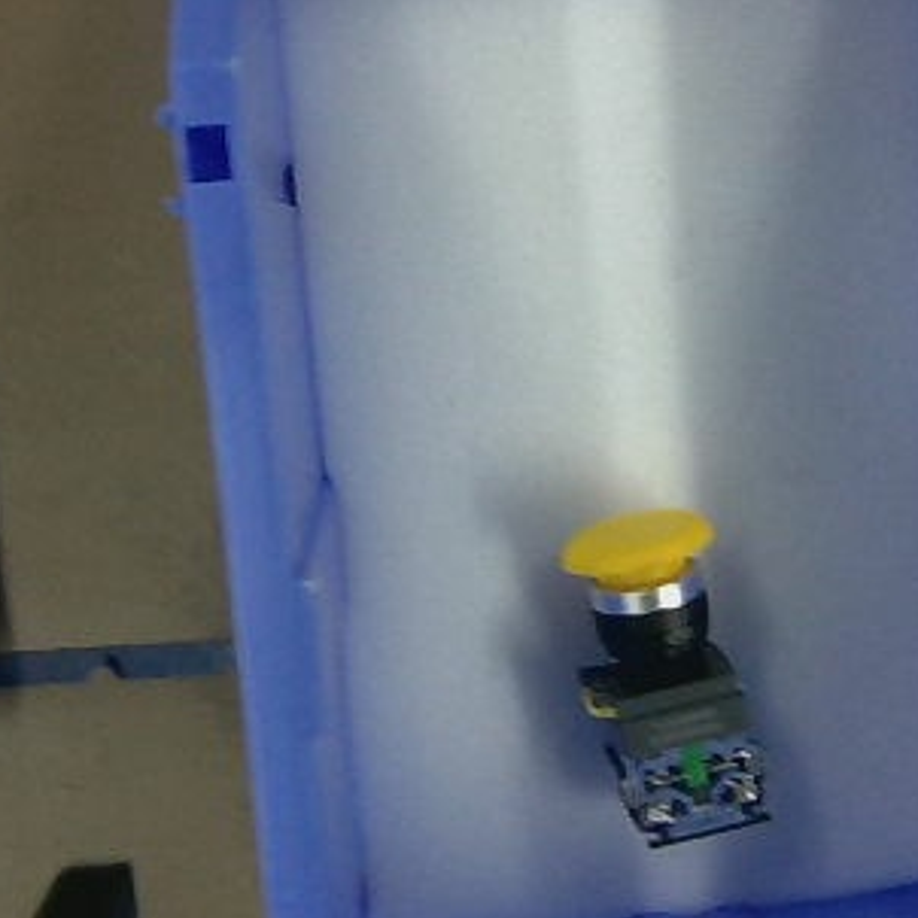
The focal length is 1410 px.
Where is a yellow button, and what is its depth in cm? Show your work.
Pixel: (627, 551)
Edge pixels: (561, 562), (711, 540)
Size in pixels = √((711 − 561)² + (562 − 540)²) = 152 px
True size ≈ 3.8 cm
Depth = focal length × true size ÷ size in pixels = 1410 × 3.8 ÷ 152 = 35.2 cm
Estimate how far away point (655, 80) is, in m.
0.369
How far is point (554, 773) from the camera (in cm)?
37.9
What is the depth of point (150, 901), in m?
0.409
